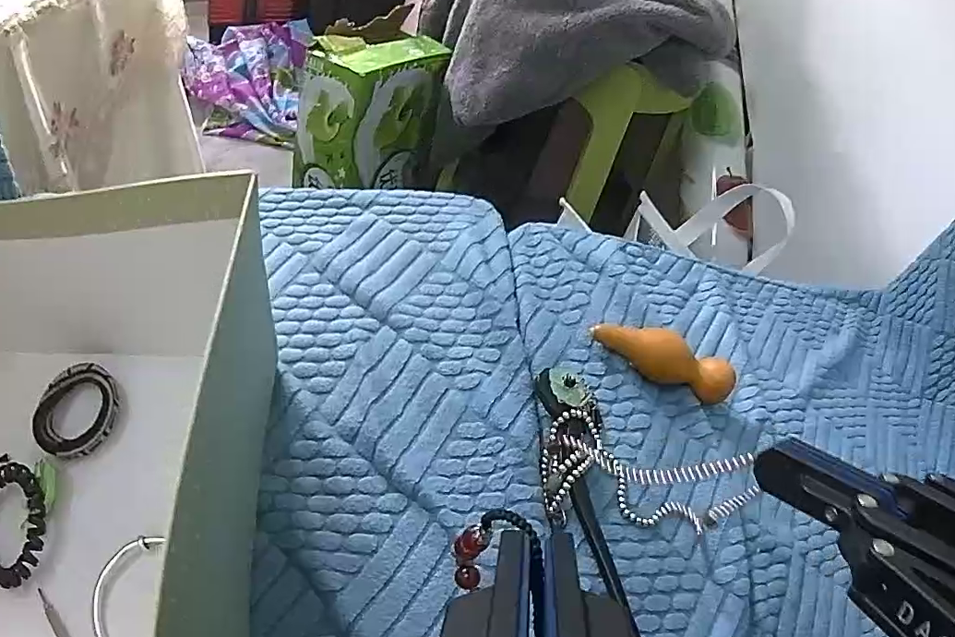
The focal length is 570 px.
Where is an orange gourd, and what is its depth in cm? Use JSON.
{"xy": [670, 362], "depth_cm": 30.2}
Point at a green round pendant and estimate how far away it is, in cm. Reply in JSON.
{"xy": [564, 385], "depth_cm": 27.8}
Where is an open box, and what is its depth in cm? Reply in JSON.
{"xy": [208, 385], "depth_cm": 12.9}
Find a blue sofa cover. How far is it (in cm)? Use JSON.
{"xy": [393, 366], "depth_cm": 27.2}
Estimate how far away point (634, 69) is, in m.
0.546
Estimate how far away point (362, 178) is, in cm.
71.2
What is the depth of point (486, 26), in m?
0.573
